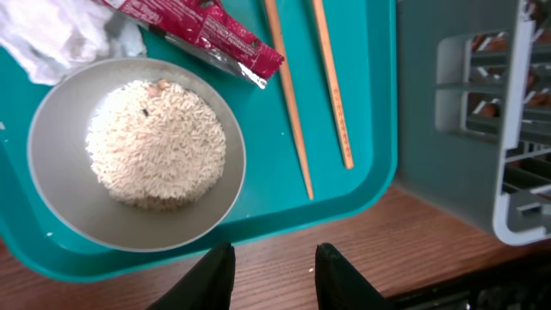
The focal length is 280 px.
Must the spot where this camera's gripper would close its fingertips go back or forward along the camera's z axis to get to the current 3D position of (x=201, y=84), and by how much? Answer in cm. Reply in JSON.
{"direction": "forward", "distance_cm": 7.9}

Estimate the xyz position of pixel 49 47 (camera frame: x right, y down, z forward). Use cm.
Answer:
(-12.8, -6.1, 15.6)

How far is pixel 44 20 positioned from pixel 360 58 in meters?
0.209

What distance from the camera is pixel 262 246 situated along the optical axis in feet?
0.843

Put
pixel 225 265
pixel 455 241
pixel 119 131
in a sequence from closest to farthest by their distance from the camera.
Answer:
pixel 225 265 < pixel 119 131 < pixel 455 241

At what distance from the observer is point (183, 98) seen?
19.3 cm

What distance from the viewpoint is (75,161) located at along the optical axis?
0.182m

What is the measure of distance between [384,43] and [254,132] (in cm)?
12.2

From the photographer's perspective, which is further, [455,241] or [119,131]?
[455,241]

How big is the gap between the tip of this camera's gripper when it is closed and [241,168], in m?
0.100

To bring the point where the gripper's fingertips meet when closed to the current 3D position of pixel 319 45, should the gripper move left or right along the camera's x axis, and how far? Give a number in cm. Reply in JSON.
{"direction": "right", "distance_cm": 3.2}

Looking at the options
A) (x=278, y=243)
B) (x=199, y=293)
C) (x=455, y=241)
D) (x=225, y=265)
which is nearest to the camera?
(x=199, y=293)

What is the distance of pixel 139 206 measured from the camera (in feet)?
0.689

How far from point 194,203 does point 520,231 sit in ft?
0.738

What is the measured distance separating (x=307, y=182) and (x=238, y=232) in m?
0.072

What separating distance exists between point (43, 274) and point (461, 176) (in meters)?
0.306

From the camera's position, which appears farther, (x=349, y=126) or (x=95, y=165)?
(x=349, y=126)

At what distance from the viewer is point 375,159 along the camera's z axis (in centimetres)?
25.0

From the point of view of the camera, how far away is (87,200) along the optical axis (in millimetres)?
188

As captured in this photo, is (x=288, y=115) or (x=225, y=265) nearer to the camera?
(x=225, y=265)

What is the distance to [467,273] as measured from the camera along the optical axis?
12.68 inches

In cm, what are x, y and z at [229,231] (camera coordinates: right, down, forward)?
(-4.0, 6.3, 23.5)

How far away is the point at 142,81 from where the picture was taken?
0.188 m

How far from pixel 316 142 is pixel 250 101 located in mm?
65

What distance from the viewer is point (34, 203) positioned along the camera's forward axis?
20.3 cm

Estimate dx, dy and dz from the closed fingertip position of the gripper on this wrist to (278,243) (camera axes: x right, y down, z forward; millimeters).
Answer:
(3, 47, 164)

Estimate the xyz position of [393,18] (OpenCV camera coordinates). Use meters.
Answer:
(0.088, -0.103, 0.208)
